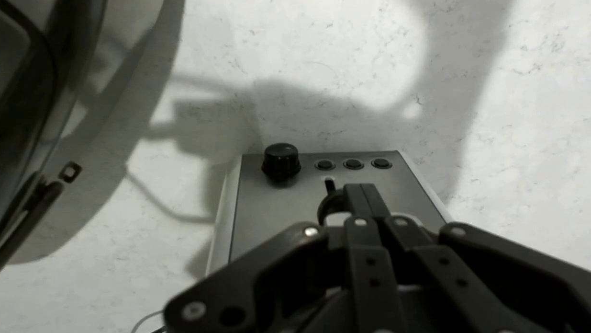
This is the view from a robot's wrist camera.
The spot at column 93, row 32 is how far from the camera (meters)? Number only. -> 0.12
The spot at column 377, row 181 is how far from the camera (meters)? Number only. -> 0.25
The spot at column 223, row 42 is how far from the camera (meters)? Number only. -> 0.26
